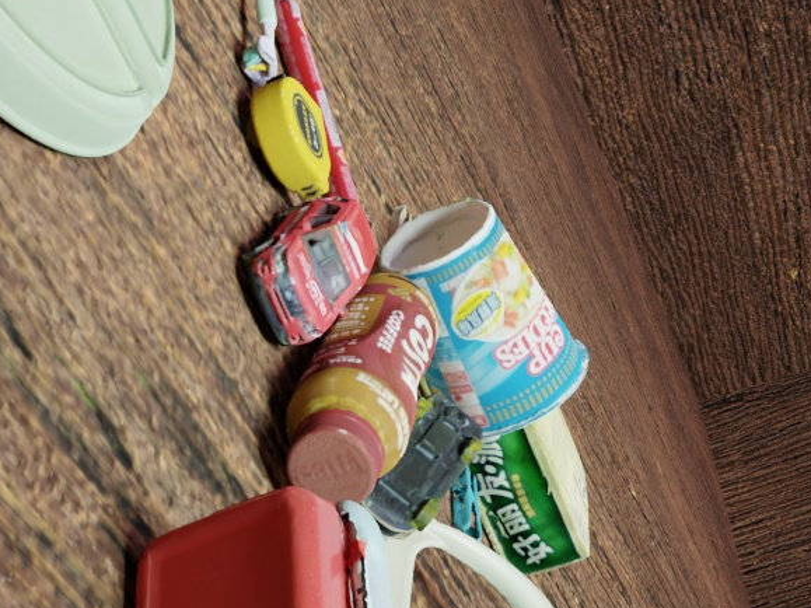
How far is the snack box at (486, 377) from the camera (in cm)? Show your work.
Edge pixels: (443, 206), (584, 558)
Actual size ≈ 25.8 cm
Apparent size = √((584 − 443)² + (558 − 206)²) = 379 px
Focal length ≈ 1290 px
Depth = focal length × actual size / apparent size = 1290 × 25.8 / 379 = 87.8 cm
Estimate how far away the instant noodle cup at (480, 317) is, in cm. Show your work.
Edge pixels: (409, 218), (542, 417)
Actual size ≈ 13.6 cm
Apparent size = √((542 − 409)² + (417 − 218)²) = 239 px
Depth = focal length × actual size / apparent size = 1290 × 13.6 / 239 = 73.4 cm
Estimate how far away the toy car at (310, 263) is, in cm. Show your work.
Edge pixels: (365, 215), (264, 319)
Actual size ≈ 7.1 cm
Apparent size = √((365 − 264)² + (319 − 215)²) = 145 px
Depth = focal length × actual size / apparent size = 1290 × 7.1 / 145 = 63.2 cm
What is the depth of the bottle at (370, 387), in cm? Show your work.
Edge pixels: (412, 282), (315, 493)
Actual size ≈ 11.2 cm
Apparent size = √((412 − 315)² + (493 − 282)²) = 232 px
Depth = focal length × actual size / apparent size = 1290 × 11.2 / 232 = 62.3 cm
